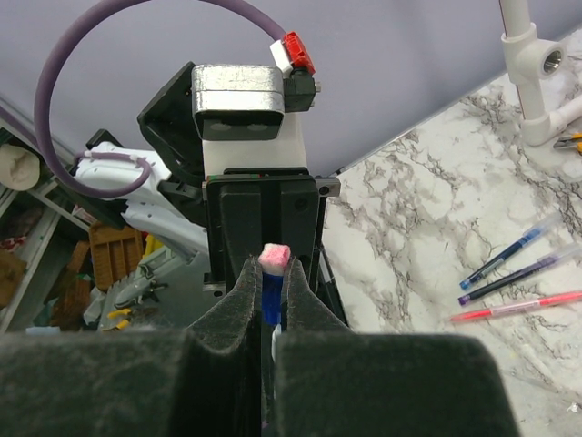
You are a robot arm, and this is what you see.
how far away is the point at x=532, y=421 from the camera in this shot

0.329 m

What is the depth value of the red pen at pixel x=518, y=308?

0.385 m

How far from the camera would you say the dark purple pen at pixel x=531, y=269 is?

0.401 m

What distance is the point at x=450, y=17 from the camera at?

0.596 m

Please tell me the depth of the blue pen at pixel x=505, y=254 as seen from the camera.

0.428 m

